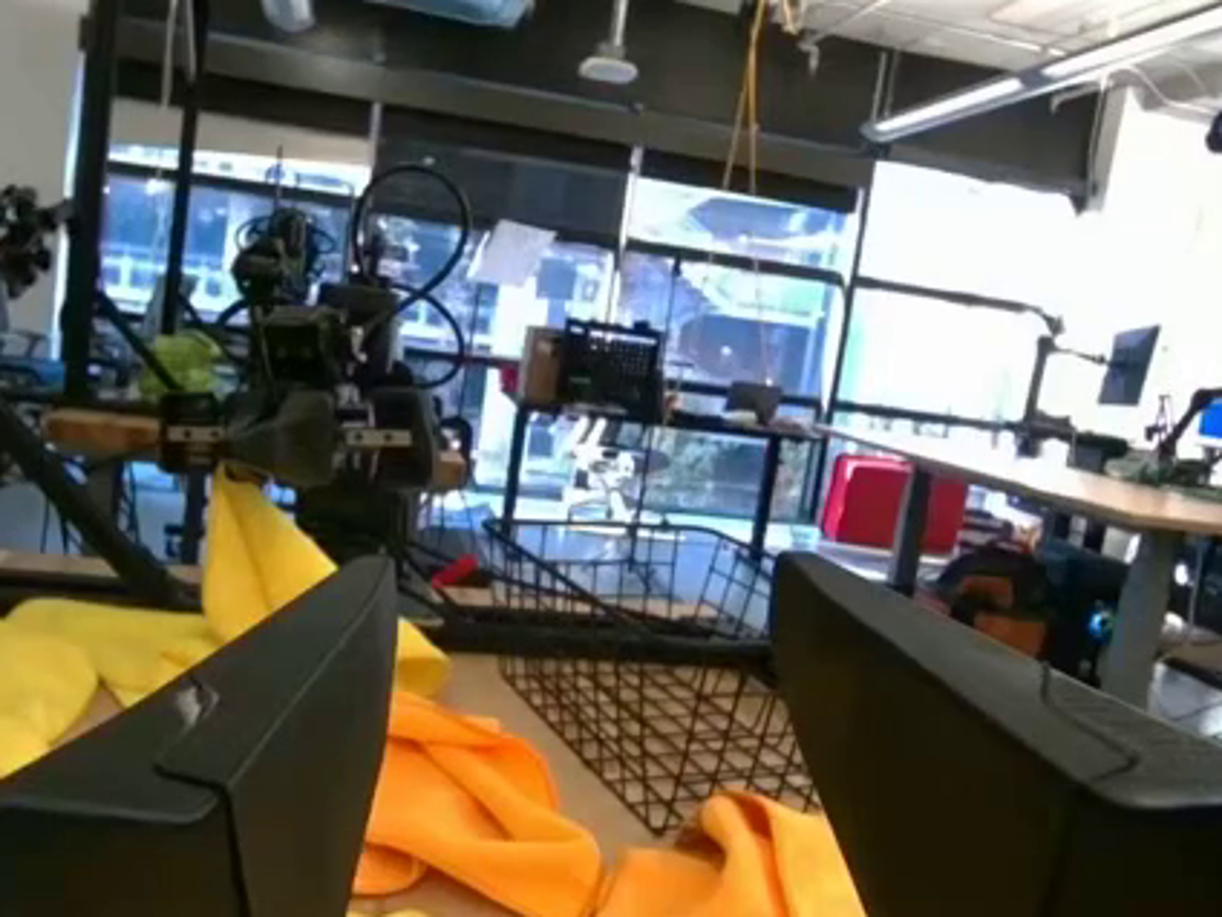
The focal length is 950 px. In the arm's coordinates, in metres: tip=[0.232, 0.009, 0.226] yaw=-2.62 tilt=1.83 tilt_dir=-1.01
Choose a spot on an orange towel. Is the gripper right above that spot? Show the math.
Orange towel: pixel (471, 823)
Where the gripper would land: below the image
Offset right in the image ~ -0.004 m
Offset up in the image ~ 0.367 m
Image right, in the arm's axes = (cos(yaw), sin(yaw)) = (cos(-2.62), sin(-2.62)) = (-0.867, -0.498)
Image up, in the arm's axes = (-sin(yaw), cos(yaw)) = (0.498, -0.867)
Move = offset right * image right + offset up * image up = -0.004 * (-0.867, -0.498) + 0.367 * (0.498, -0.867) = (0.186, -0.316) m
New position = tip + move = (0.232, 0.009) + (0.186, -0.316) = (0.418, -0.307) m
Distance to move = sqrt(0.186**2 + (-0.316)**2) = 0.367 m
Lined up (within 0.02 m)? 0.367 >= 0.02, so no
